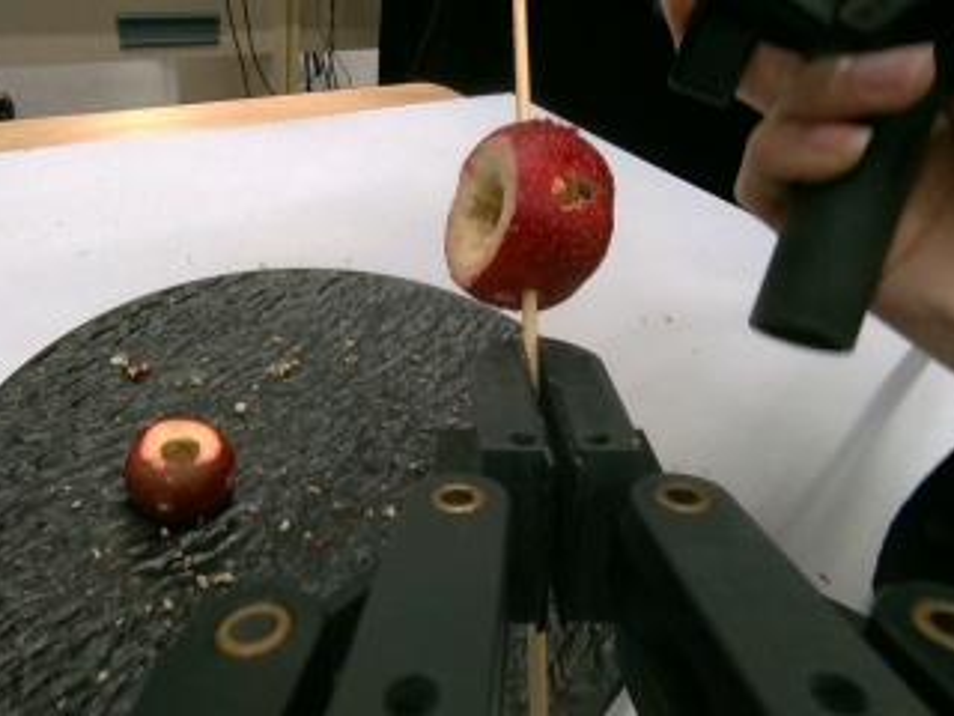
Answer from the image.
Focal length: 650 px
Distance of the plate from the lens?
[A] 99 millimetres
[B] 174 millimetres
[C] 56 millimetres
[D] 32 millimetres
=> B
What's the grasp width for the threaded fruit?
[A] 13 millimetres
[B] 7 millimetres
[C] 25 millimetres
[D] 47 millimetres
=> C
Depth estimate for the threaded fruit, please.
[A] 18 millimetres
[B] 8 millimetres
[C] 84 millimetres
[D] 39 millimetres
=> C
